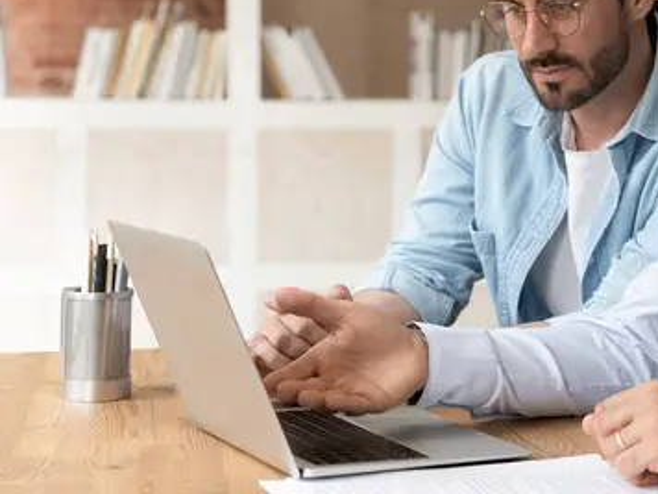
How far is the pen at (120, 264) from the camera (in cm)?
267.9
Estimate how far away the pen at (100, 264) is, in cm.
267.0
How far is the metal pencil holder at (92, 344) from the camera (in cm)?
265.7
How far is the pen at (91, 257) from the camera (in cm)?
267.7
